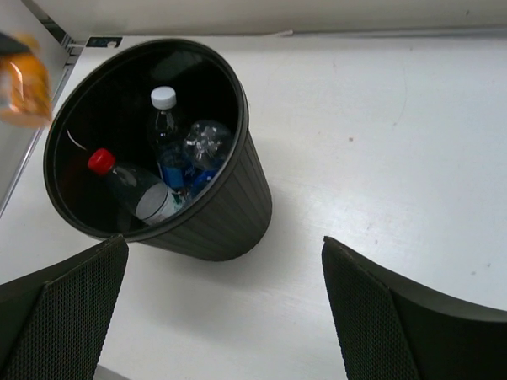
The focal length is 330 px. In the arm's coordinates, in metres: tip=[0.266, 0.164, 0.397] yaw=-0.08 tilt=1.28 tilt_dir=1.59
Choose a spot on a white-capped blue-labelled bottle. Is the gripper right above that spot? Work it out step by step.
White-capped blue-labelled bottle: at (168, 139)
Going straight down, the gripper lands at: (312, 309)
Gap right in the picture ≈ -0.163 m
Gap up in the picture ≈ 0.218 m
Picture right, in the arm's axes = (cos(yaw), sin(yaw)) = (cos(-0.08), sin(-0.08)) = (0.997, -0.080)
Picture up, in the arm's axes = (-sin(yaw), cos(yaw)) = (0.080, 0.997)
Move = gap right · picture right + gap up · picture up = -0.163 · (0.997, -0.080) + 0.218 · (0.080, 0.997) = (-0.145, 0.230) m
Target = tip + move = (0.266, 0.164) + (-0.145, 0.230) = (0.121, 0.394) m
Length of the move = √((-0.145)² + 0.230²) = 0.272 m
Lined up (within 0.02 m)? 0.272 ≥ 0.02, so no
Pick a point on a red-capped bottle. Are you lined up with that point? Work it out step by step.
Red-capped bottle: at (115, 173)
Going straight down, the gripper lands at: (312, 309)
Gap right in the picture ≈ -0.224 m
Gap up in the picture ≈ 0.162 m
Picture right, in the arm's axes = (cos(yaw), sin(yaw)) = (cos(-0.08), sin(-0.08)) = (0.997, -0.080)
Picture up, in the arm's axes = (-sin(yaw), cos(yaw)) = (0.080, 0.997)
Move = gap right · picture right + gap up · picture up = -0.224 · (0.997, -0.080) + 0.162 · (0.080, 0.997) = (-0.210, 0.179) m
Target = tip + move = (0.266, 0.164) + (-0.210, 0.179) = (0.056, 0.343) m
Length of the move = √((-0.210)² + 0.179²) = 0.276 m
Lined up (within 0.02 m)? 0.276 ≥ 0.02, so no
